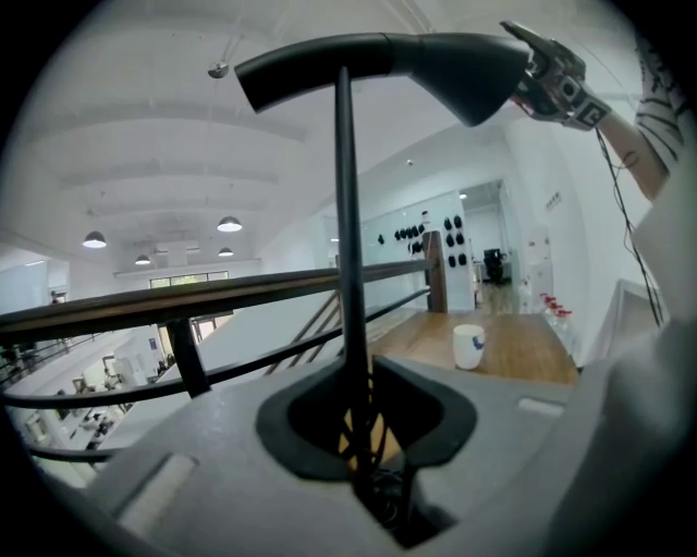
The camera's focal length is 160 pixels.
Which of the surface at (290, 193) and the surface at (305, 330) is at the greater distance from the camera?

The surface at (290, 193)

Find the depth of the surface at (297, 138). Give it in m.

2.90 m

How far does the camera sit from the surface at (255, 182) in m?

3.75 m

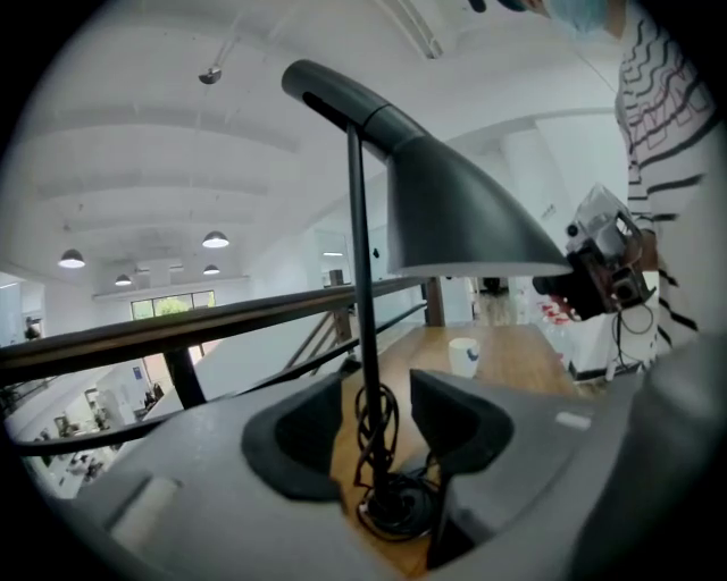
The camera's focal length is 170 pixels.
Which of the surface at (283, 195) and the surface at (287, 152) is at the greater distance from the camera?

The surface at (283, 195)

Find the depth of the surface at (250, 212). Give it in m.

4.26 m

How far does the camera sit from the surface at (224, 289) in m?

5.76 m

